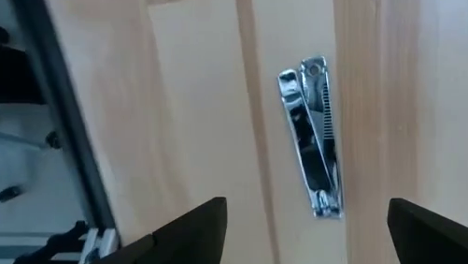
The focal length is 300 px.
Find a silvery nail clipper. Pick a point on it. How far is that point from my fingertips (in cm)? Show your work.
Where the fingertips would meet: at (308, 209), depth ≈ 10.9 cm
Silvery nail clipper: at (313, 137), depth ≈ 15.2 cm
Ahead = object depth - fingertip depth = 15.2 - 10.9 = 4.3 cm
Right of the fingertips ≈ 0.7 cm
Down from the fingertips ≈ -2.9 cm
Straight-line distance = sqrt(ahead^2 + right^2 + down^2) = sqrt(4.3^2 + 0.7^2 + (-2.9)^2) = 5.2 cm
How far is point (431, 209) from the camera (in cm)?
15.5
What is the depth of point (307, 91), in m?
0.146
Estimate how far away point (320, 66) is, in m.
0.141
